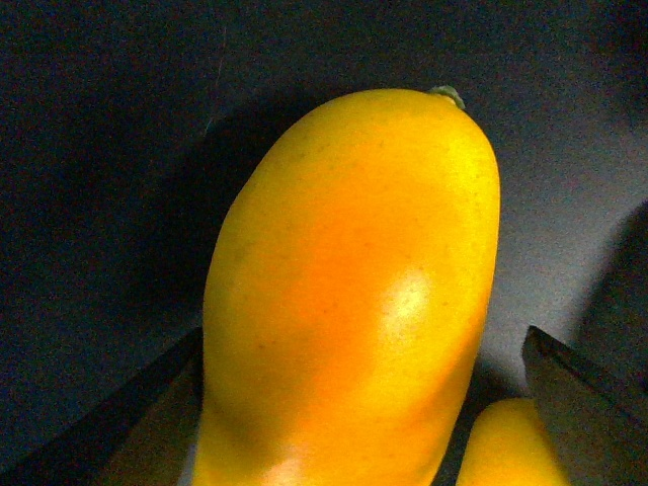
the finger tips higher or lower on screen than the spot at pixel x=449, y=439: higher
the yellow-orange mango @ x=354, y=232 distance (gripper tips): 4 centimetres
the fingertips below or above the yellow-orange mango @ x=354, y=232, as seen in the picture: below
